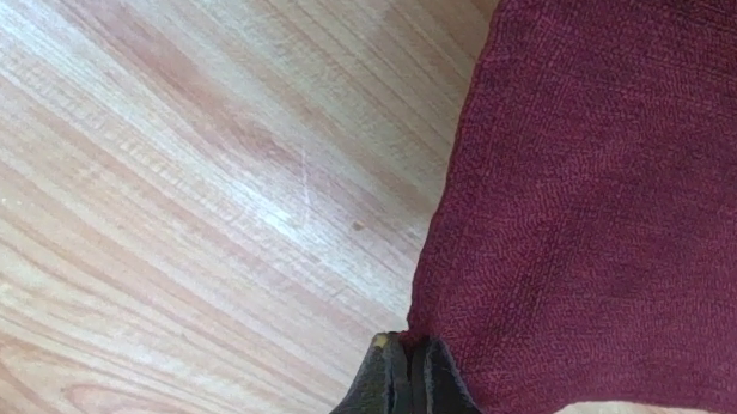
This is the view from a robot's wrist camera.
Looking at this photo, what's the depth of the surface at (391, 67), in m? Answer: about 0.155 metres
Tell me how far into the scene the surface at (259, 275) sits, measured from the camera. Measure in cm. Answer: about 18.0 centimetres
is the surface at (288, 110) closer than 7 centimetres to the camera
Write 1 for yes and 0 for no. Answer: 0
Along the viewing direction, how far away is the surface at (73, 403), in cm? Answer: about 19.7 centimetres
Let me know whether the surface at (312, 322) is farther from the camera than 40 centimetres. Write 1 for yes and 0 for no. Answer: 0
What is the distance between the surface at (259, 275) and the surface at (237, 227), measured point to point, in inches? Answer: about 0.6 inches
